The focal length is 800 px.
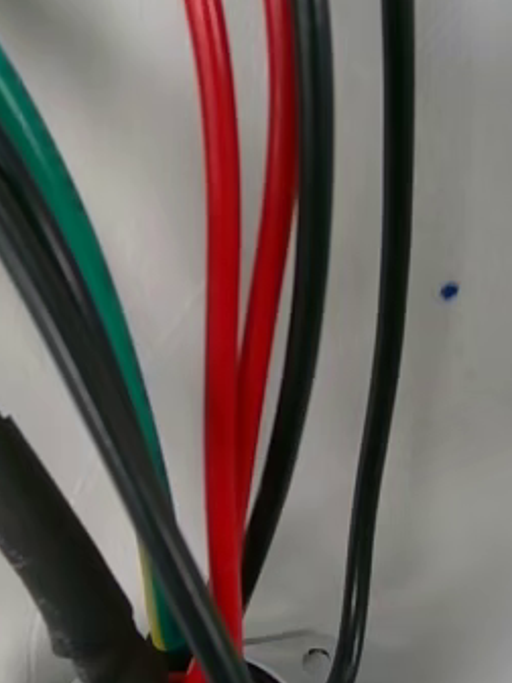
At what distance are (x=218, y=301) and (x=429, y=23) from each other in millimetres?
31

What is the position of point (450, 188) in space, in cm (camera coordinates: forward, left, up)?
(7.8, -1.9, 1.5)

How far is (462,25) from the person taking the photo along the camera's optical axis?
72 millimetres

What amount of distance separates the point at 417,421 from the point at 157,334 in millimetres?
30

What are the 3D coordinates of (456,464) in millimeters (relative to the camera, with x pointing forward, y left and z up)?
(90, -23, -14)

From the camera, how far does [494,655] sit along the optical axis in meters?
0.102

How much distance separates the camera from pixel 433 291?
82 mm

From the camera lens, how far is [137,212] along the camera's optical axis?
0.077 m

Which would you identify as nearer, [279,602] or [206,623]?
[206,623]

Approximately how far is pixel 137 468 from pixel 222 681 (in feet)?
0.073

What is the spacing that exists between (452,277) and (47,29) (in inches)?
1.76

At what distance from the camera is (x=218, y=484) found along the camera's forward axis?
0.239ft

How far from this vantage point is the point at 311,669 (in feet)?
0.324

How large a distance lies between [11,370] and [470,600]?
0.203ft

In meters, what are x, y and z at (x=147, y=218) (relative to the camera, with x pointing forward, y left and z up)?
(0.077, 0.010, 0.012)

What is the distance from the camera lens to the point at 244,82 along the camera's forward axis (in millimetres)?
75

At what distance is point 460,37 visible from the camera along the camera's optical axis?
0.073 m

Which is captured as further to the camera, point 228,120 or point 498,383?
point 498,383

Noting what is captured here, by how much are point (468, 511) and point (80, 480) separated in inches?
1.77

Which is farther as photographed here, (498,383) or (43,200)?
(498,383)

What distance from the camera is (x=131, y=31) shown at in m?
0.070
